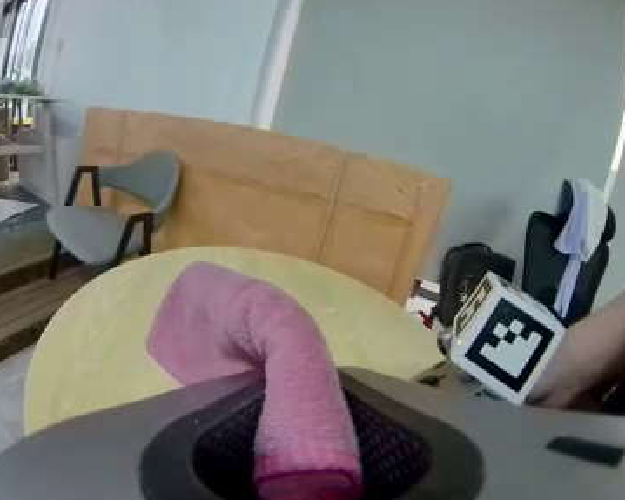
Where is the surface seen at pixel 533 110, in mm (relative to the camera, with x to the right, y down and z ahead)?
(999, -606, 881)

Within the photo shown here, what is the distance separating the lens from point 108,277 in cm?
34.4

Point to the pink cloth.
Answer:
[260, 363]

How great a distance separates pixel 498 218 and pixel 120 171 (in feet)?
6.05

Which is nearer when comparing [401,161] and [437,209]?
[437,209]

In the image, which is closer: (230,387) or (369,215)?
(230,387)

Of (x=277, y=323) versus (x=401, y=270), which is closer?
(x=277, y=323)

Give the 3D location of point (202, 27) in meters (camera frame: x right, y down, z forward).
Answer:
(-0.526, -1.077, 0.954)

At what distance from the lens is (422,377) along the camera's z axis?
252mm

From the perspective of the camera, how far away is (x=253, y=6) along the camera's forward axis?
0.88 meters

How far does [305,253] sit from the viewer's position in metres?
1.09

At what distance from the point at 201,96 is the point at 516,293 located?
4.464 ft

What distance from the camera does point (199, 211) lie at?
1161 millimetres

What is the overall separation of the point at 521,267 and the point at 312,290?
1159 millimetres

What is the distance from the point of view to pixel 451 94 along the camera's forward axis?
959 mm

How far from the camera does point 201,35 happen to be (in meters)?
0.97

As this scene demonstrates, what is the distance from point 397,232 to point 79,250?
123.1cm

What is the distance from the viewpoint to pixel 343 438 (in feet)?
0.22
